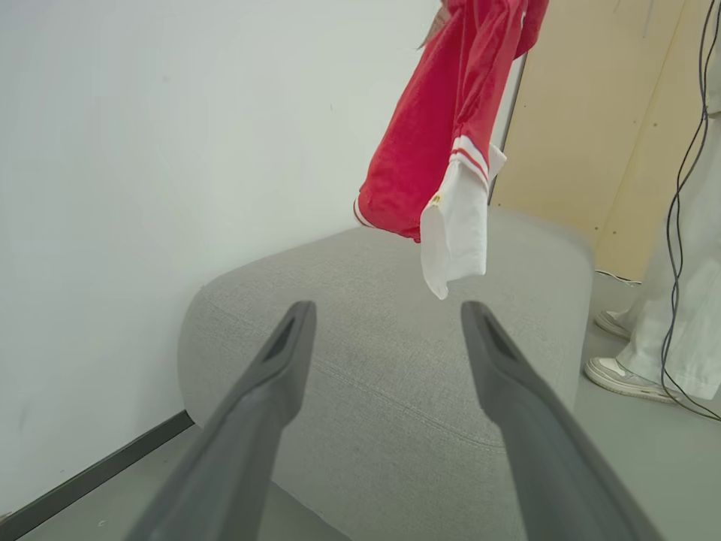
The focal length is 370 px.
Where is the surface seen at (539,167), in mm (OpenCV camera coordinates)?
(929, -533, 1801)

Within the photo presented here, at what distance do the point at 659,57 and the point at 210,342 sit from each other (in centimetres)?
204.1

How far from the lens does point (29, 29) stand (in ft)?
1.191

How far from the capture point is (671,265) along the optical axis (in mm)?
843

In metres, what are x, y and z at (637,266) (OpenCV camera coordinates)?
(1.389, -0.018, 1.694)

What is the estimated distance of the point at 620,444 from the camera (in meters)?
0.774

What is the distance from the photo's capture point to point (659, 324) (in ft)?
2.807

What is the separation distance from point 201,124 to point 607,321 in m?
1.373

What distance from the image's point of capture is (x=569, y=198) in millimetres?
1780

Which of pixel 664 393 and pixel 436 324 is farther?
pixel 664 393

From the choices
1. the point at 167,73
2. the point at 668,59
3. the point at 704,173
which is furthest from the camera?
the point at 668,59

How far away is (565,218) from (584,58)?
2.513ft

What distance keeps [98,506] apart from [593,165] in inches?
82.52

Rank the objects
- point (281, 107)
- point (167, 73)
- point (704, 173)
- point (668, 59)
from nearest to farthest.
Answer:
1. point (167, 73)
2. point (281, 107)
3. point (704, 173)
4. point (668, 59)

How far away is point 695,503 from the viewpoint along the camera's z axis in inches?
25.33

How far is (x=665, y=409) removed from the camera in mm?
887

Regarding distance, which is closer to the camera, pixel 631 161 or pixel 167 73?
pixel 167 73

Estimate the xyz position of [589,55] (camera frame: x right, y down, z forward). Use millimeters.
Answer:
(1057, -1001, 1543)

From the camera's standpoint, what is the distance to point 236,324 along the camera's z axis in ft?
1.683

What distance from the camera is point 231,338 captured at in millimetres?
511

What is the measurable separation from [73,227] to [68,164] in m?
0.078

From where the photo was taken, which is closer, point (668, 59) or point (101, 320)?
point (101, 320)

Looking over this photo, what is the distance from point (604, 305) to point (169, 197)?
153.0 centimetres
